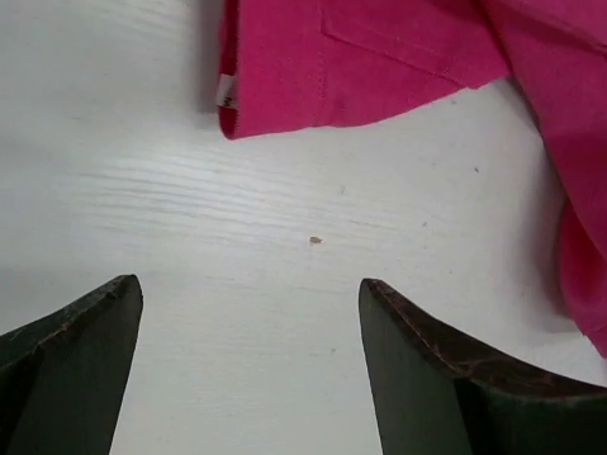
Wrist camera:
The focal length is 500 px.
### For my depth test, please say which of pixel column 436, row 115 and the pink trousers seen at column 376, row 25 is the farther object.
pixel column 436, row 115

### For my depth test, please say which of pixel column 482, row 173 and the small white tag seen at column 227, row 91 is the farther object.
pixel column 482, row 173

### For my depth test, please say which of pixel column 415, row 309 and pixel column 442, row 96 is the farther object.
pixel column 442, row 96

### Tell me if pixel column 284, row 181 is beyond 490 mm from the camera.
No

